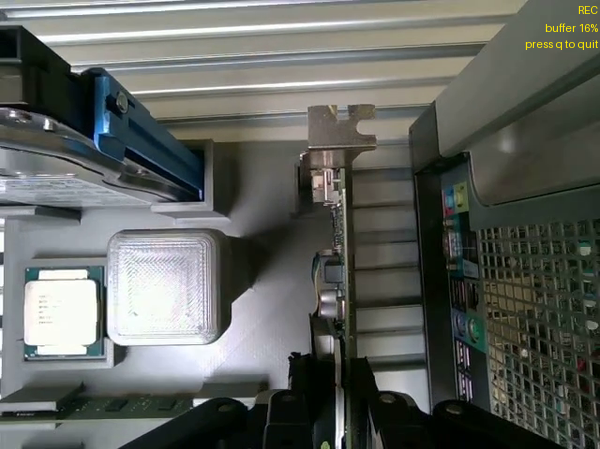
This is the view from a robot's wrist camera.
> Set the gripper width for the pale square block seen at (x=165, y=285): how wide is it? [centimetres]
3.0 cm
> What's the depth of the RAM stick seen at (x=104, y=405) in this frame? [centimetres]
21.0 cm
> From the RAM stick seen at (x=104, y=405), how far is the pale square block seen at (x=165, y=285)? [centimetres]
17.1 cm
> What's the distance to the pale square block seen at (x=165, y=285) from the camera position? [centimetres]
8.8 cm
